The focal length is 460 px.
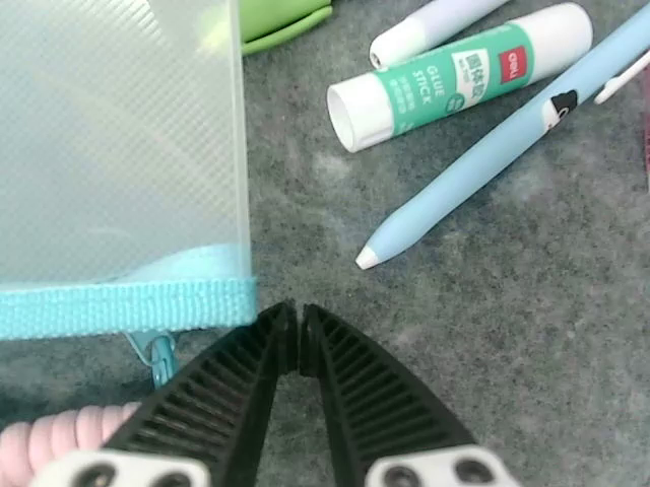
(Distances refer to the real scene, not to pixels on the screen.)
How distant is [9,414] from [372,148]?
0.130 metres

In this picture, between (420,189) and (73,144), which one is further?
(420,189)

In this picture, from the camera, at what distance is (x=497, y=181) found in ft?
0.498

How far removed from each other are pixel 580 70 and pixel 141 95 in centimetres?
13.7

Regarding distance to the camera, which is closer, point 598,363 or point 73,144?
point 73,144

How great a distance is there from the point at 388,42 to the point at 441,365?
104 mm

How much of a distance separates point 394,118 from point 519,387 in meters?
0.094

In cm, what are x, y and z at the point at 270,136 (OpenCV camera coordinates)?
(-2.0, -3.3, 14.0)

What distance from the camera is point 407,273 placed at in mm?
144

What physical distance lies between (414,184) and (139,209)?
82mm

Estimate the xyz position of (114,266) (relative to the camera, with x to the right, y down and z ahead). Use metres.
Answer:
(-0.049, 0.005, 0.102)

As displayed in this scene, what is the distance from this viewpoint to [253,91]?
0.141 metres

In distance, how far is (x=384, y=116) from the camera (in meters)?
0.139

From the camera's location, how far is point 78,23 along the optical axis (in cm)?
11.7

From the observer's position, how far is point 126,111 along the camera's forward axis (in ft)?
0.337

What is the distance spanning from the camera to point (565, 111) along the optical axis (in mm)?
152

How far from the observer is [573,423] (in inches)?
5.82

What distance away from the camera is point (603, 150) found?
15.7 centimetres

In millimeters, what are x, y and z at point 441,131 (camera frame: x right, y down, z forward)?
(35, -37, 150)

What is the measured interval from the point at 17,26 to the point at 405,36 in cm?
10.9

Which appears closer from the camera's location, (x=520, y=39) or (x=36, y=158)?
(x=36, y=158)
